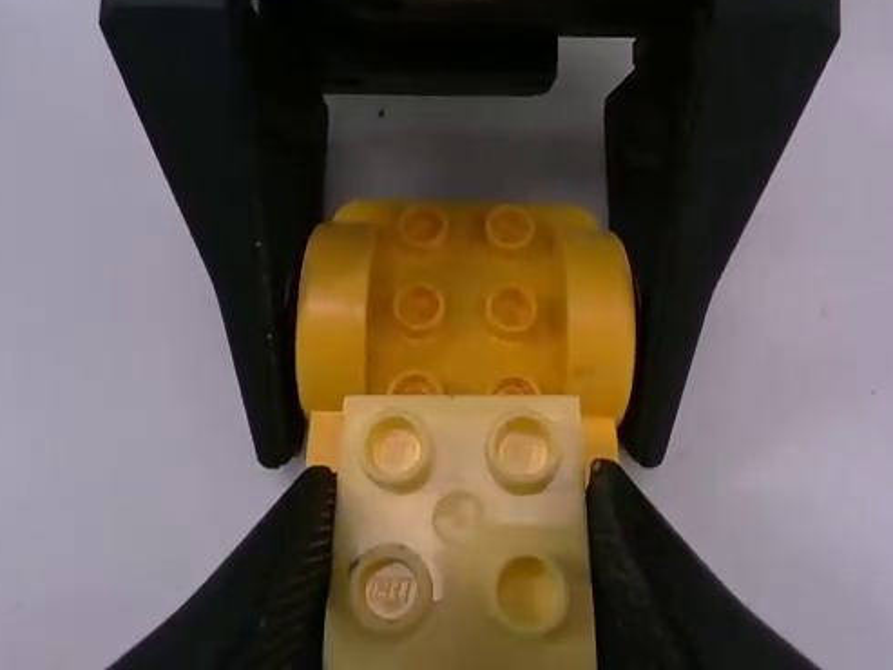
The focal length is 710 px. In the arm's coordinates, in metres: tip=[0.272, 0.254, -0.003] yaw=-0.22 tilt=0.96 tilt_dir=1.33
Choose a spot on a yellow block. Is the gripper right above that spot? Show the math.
Yellow block: at (424, 299)
Where the gripper would land: (458, 504)
Error right in the picture ≈ -0.005 m
Error up in the picture ≈ 0.035 m
Picture right, in the arm's axes = (cos(yaw), sin(yaw)) = (cos(-0.22), sin(-0.22)) = (0.976, -0.218)
Picture up, in the arm's axes = (-sin(yaw), cos(yaw)) = (0.218, 0.976)
Move = error right · picture right + error up · picture up = -0.005 · (0.976, -0.218) + 0.035 · (0.218, 0.976) = (0.003, 0.035) m
Goal = tip + move = (0.272, 0.254) + (0.003, 0.035) = (0.275, 0.289) m
Length of the move = √(0.003² + 0.035²) = 0.035 m
Lined up (within 0.02 m)? 0.035 ≥ 0.02, so no
